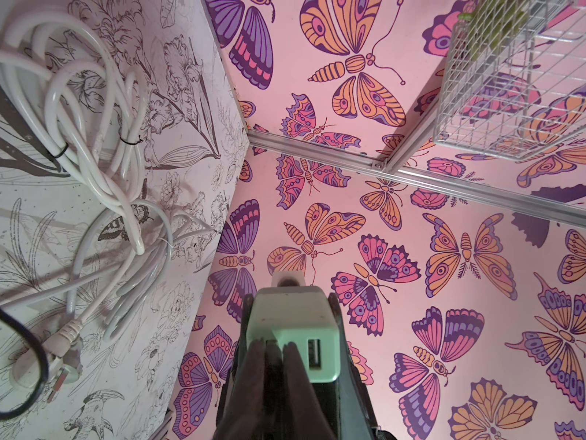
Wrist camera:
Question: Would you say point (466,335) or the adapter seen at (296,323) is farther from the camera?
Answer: point (466,335)

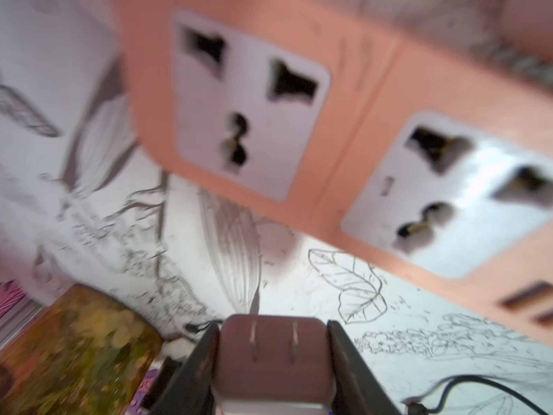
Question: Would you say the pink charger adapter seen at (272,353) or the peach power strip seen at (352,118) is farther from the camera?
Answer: the pink charger adapter

